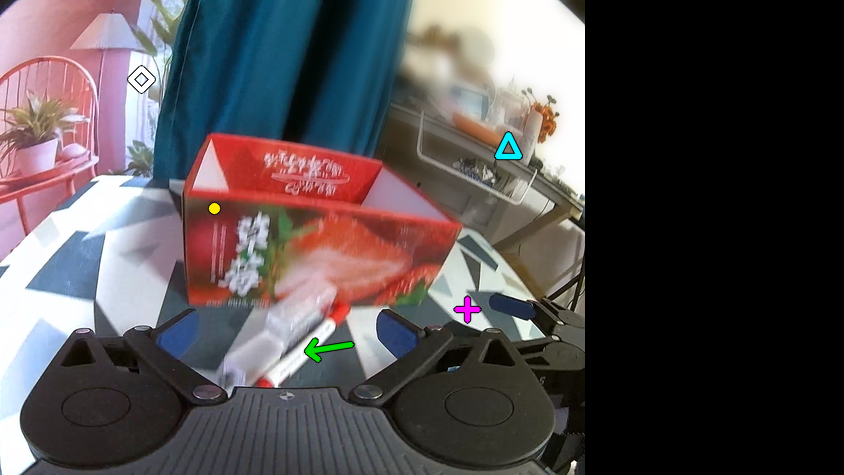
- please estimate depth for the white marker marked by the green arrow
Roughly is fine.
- About 24cm
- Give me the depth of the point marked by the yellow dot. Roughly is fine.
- About 21cm
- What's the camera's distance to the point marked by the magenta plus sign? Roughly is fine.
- About 35cm
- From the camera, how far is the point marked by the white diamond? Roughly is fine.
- About 67cm
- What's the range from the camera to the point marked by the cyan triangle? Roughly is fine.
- About 53cm
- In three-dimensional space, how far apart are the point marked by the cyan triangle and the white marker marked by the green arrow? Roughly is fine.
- About 76cm
